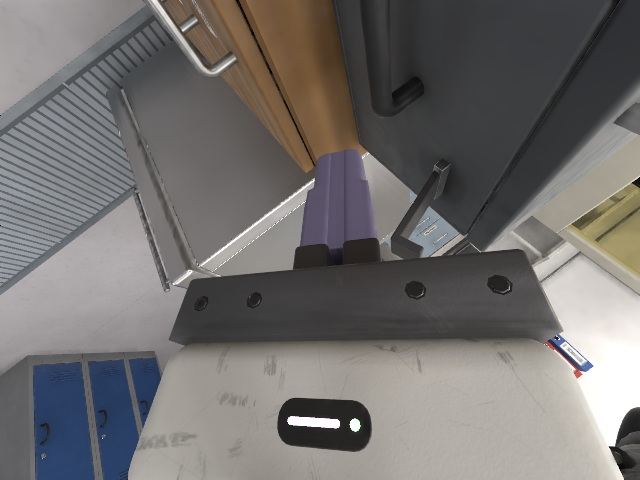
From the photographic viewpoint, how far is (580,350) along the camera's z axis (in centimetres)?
197.2

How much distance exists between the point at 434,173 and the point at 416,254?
0.261ft

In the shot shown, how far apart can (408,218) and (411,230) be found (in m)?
0.027

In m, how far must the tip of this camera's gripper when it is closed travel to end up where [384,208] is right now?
0.632

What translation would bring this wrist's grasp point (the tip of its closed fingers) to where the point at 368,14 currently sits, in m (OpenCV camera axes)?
(0.013, -0.090, 0.006)

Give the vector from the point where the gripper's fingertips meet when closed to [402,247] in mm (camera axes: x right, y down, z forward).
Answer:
(60, 36, 96)

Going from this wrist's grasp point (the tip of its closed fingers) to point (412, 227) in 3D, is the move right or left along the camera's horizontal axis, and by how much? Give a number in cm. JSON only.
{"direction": "right", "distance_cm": 7.7}

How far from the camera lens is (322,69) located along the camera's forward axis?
0.868 ft

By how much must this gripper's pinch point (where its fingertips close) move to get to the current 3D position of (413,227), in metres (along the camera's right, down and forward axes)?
(0.079, 0.017, 0.122)

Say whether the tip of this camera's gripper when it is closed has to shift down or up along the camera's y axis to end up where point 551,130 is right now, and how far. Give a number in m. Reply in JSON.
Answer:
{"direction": "up", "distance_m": 0.030}

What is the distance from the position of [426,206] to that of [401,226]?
0.160 ft

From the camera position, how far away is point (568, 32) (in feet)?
0.345

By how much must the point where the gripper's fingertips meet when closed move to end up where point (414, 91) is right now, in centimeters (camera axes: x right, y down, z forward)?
(5.9, -8.4, 6.5)

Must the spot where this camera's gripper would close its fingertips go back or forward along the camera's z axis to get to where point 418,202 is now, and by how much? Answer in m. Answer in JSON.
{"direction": "forward", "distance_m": 0.100}

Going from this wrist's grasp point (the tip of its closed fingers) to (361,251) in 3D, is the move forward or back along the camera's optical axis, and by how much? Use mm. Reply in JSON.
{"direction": "back", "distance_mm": 50}

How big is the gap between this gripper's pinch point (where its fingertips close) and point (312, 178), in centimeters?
35.0

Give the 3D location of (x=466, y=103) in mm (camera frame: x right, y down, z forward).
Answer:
(99, -92, 171)

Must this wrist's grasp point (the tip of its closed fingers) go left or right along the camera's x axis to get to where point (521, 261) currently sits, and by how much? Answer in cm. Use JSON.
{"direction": "right", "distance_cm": 3.3}

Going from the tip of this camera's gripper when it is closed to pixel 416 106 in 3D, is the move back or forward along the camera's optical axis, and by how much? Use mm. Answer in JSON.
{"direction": "forward", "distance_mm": 88}

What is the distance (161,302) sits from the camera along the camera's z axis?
6.108ft
